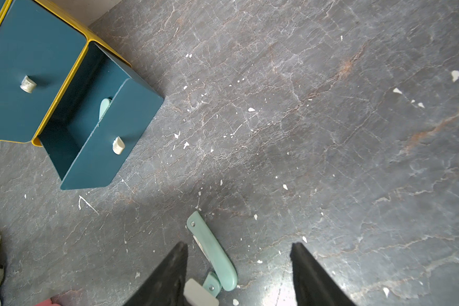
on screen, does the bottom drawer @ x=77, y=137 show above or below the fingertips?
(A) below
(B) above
(B)
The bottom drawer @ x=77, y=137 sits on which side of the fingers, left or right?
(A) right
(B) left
(B)
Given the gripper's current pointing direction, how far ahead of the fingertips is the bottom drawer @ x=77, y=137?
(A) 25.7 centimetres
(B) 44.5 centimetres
(A)
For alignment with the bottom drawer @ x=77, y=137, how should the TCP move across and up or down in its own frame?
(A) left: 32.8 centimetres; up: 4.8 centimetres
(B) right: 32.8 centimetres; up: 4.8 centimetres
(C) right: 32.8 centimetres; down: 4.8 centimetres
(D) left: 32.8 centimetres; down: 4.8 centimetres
(D)
